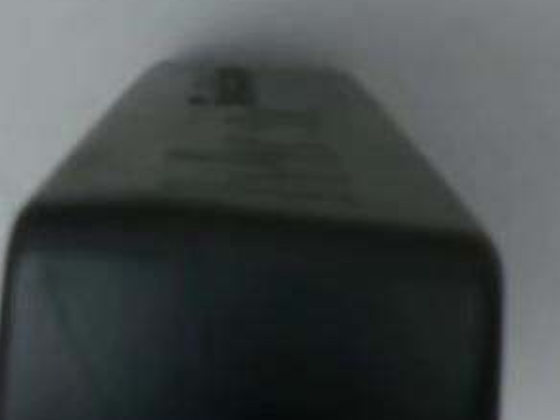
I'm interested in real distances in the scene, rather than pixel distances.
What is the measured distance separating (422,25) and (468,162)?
0.023m

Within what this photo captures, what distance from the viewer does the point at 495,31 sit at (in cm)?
18.3

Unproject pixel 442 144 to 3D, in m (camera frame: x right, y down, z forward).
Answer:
(0.025, -0.010, 0.186)

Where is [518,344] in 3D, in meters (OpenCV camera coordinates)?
(0.038, 0.022, 0.192)

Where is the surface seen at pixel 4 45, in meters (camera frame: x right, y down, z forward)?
(-0.043, -0.026, 0.178)

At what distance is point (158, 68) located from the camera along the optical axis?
0.176 m

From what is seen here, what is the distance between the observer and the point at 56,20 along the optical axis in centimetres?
17.8

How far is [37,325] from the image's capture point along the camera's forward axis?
8.5cm

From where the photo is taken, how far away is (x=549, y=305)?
0.627ft

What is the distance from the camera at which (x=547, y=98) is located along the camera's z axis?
0.185 metres

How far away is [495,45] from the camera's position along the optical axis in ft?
0.600

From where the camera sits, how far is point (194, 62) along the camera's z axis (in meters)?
0.180

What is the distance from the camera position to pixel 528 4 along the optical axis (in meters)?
0.182
